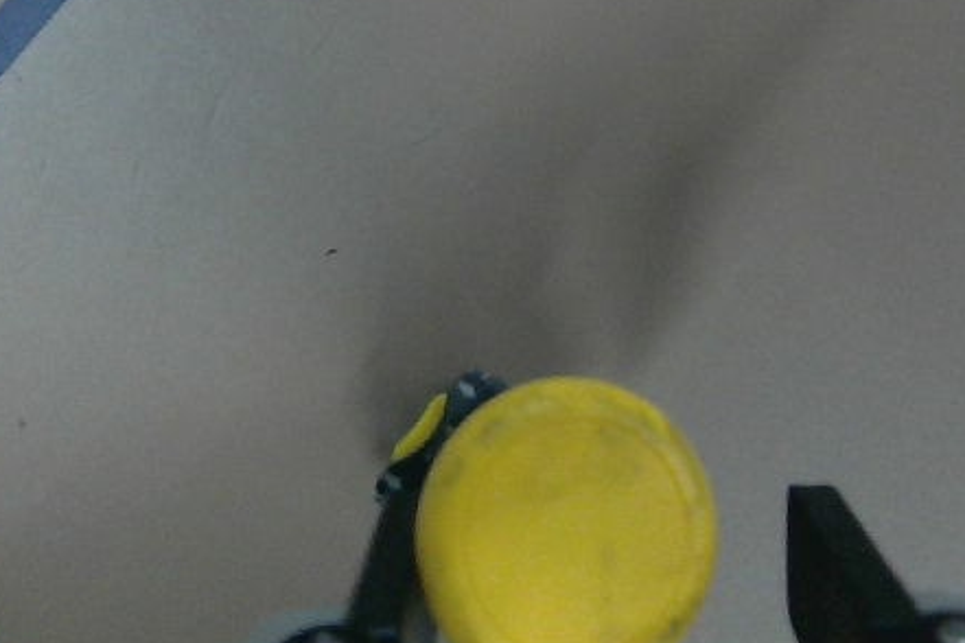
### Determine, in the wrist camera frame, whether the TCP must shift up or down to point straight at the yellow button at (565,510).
up

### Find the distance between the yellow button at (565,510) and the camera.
13.4 centimetres

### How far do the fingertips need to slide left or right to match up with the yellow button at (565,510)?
left: 0.8 centimetres

